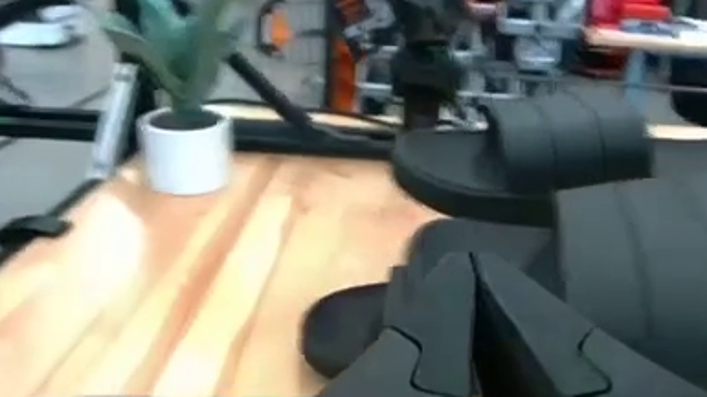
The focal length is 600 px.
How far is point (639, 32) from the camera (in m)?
2.134
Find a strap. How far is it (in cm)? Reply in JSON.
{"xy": [691, 282], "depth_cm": 17.6}
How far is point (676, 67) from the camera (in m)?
2.359
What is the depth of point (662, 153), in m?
0.330
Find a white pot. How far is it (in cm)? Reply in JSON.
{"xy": [184, 153], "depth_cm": 62.6}
